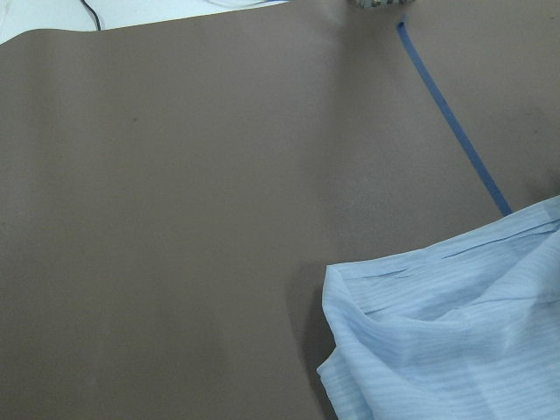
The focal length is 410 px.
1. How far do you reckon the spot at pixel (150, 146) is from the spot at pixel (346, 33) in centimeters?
23.2
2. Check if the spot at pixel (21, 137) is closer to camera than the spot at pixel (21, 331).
No.
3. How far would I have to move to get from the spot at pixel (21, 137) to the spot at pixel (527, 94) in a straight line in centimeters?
46.4
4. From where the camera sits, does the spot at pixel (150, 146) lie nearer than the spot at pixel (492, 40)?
Yes.
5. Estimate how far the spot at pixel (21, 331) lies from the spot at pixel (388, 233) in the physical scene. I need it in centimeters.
27.0
